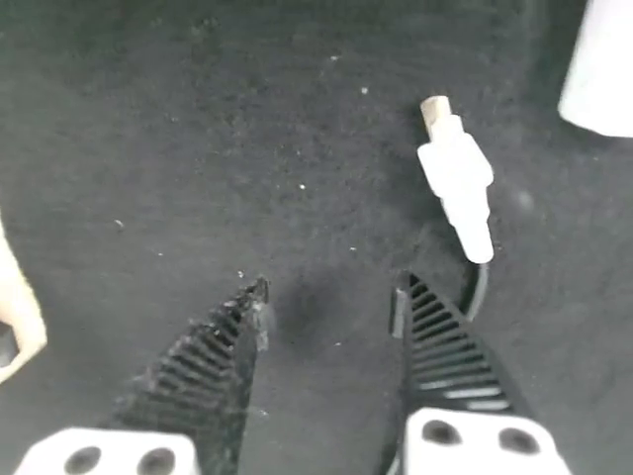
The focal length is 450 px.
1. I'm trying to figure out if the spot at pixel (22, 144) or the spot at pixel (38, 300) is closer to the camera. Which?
the spot at pixel (22, 144)
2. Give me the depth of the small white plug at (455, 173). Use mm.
~118 mm
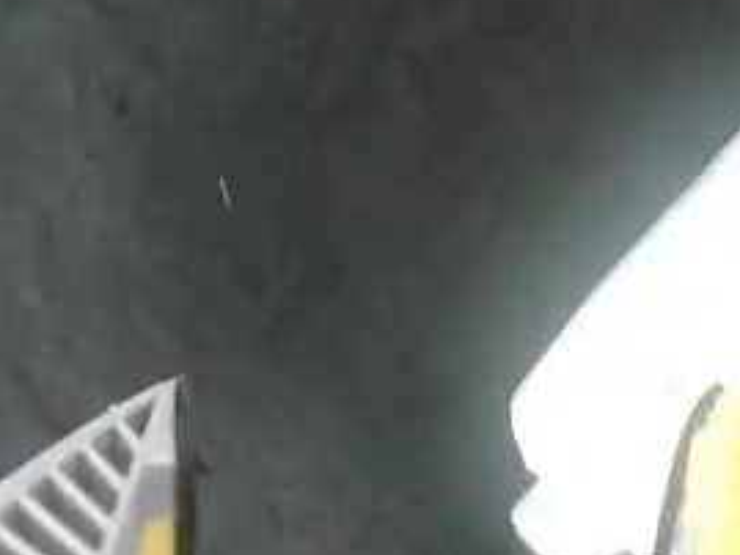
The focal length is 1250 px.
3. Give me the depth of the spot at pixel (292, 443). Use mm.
~155 mm
